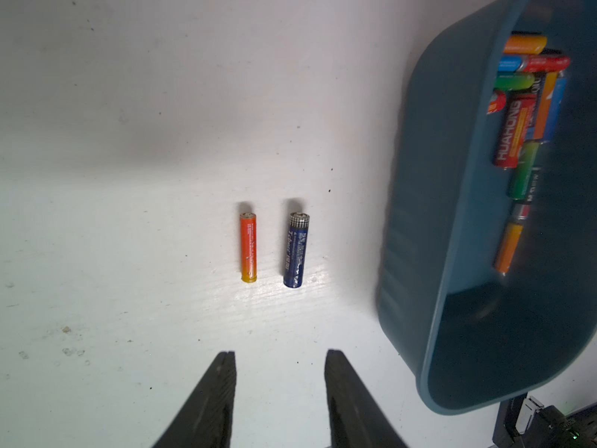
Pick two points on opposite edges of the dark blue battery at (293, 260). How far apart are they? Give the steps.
Actual size ~ 4.9 cm
Edges: (291, 288), (299, 212)
Apparent size = sqrt((299 - 291)**2 + (288 - 212)**2) = 76 px
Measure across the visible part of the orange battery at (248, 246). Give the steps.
Actual size ~ 4.4 cm
Edges: (248, 212), (248, 282)
Apparent size = 282 - 212 = 70 px
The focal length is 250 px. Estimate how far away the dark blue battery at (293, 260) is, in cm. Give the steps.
Distance from the camera = focal length * actual size / apparent size = 250 * 4.9 / 76 = 16.1 cm
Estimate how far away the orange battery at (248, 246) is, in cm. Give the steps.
Distance from the camera = focal length * actual size / apparent size = 250 * 4.4 / 70 = 15.7 cm
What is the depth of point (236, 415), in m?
0.209
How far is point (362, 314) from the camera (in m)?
0.212
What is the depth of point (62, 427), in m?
0.171
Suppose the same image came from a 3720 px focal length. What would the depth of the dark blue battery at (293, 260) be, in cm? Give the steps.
Distance from the camera = focal length * actual size / apparent size = 3720 * 4.9 / 76 = 239.8 cm
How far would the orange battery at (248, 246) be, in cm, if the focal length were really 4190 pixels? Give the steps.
Distance from the camera = focal length * actual size / apparent size = 4190 * 4.4 / 70 = 263.4 cm
